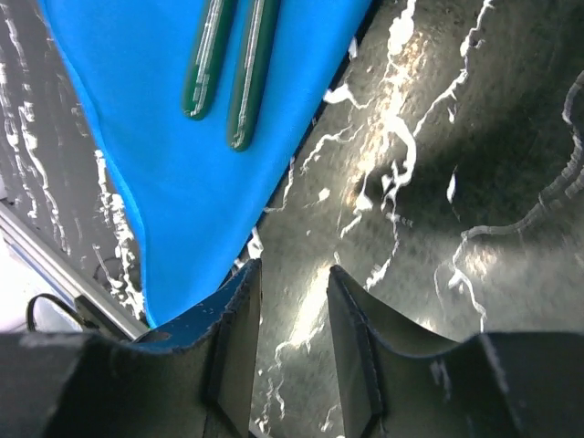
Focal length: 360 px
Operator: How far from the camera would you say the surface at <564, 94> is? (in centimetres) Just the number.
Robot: 10.9
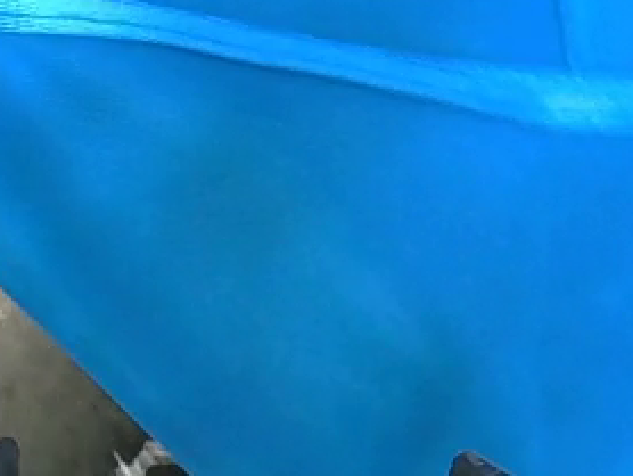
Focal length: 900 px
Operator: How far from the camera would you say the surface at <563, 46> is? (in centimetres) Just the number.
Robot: 19.9
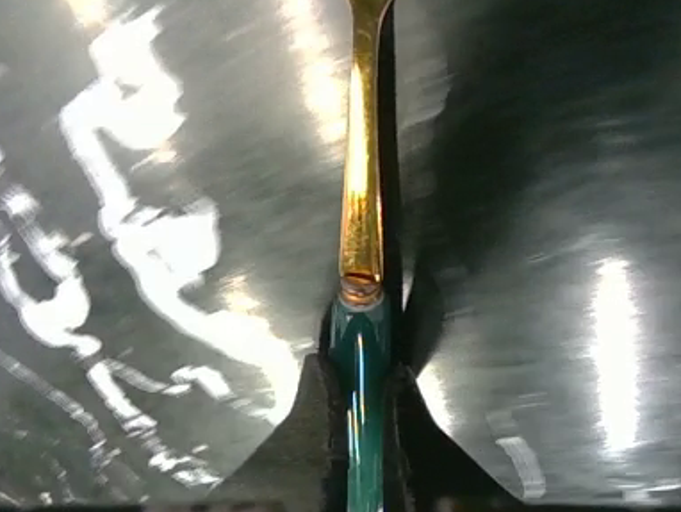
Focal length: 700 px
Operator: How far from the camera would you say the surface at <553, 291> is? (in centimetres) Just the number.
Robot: 12.4
